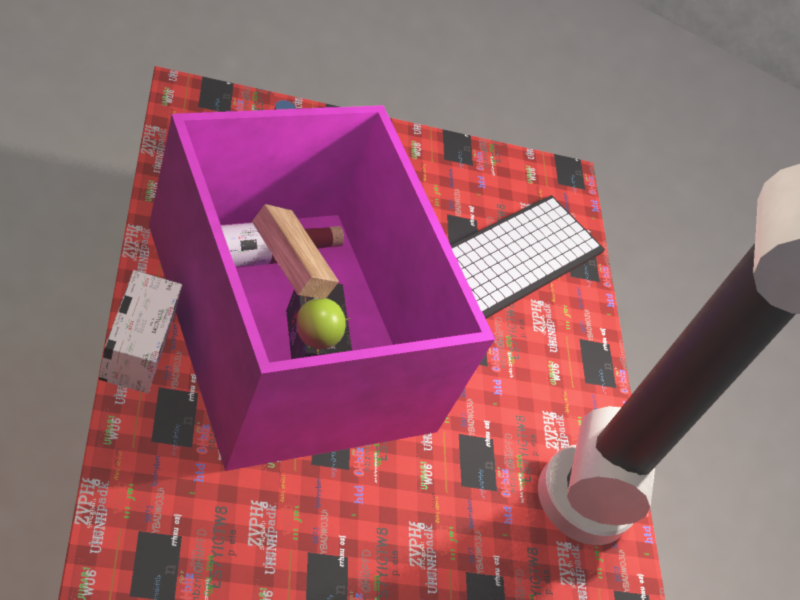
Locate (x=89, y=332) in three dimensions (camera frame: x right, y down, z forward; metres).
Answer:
(-0.665, 0.070, 2.486)

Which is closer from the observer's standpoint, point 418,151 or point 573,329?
point 573,329

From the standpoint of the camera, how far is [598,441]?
147.1 centimetres

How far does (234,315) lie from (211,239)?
0.351 ft

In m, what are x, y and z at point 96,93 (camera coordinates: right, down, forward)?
(-0.764, -0.520, 2.920)

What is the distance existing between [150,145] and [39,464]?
83.7 centimetres

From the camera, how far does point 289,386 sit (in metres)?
1.322

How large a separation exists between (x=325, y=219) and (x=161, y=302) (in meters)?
0.353

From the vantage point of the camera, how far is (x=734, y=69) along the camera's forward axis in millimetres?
3861

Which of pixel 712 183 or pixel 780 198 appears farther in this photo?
pixel 712 183

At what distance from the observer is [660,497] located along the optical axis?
2676 millimetres

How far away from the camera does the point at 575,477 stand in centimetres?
146.6

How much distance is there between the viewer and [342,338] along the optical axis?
1527 millimetres

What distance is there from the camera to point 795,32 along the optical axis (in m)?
3.777

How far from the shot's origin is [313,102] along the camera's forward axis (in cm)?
189.9

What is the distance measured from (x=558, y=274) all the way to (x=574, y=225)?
116mm

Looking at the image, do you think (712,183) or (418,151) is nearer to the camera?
(418,151)
